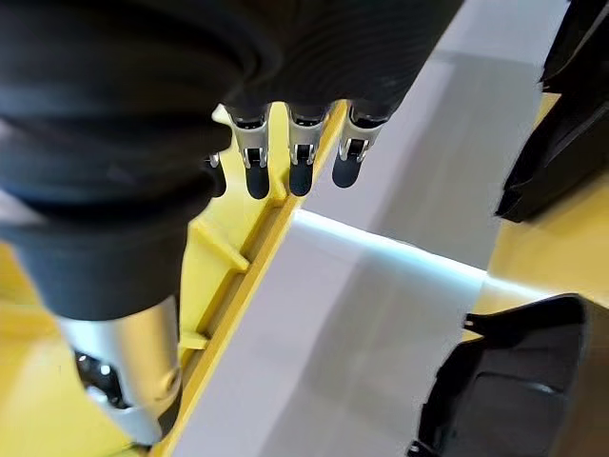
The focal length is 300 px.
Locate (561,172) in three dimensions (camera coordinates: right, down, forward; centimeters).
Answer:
(19.1, -4.9, 21.0)

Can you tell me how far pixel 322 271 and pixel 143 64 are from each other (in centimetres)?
70.3

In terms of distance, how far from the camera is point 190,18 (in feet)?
0.141

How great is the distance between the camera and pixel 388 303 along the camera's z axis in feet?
2.179

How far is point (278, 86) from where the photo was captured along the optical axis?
0.074 metres

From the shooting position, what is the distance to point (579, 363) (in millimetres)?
118

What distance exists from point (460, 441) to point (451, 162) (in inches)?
26.96

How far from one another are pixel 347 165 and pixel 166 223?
0.398 feet

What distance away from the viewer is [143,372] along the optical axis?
7.4cm

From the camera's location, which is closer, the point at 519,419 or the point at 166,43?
the point at 166,43

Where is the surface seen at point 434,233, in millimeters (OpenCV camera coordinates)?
(336, -22, 702)

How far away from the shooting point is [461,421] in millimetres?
246

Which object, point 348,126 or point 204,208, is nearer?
point 204,208

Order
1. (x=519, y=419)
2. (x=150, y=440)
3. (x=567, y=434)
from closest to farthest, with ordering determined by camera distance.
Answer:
(x=150, y=440) < (x=567, y=434) < (x=519, y=419)

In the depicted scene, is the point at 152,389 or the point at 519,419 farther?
the point at 519,419

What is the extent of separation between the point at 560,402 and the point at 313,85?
195 mm

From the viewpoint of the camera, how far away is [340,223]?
0.769 meters

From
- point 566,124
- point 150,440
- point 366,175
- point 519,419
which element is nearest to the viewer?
point 150,440

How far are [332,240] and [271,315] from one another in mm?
239

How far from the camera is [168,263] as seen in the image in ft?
0.208

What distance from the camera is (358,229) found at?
750 mm

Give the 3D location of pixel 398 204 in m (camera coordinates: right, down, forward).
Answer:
(0.270, -0.097, 0.750)

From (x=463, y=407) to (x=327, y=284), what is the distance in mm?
471
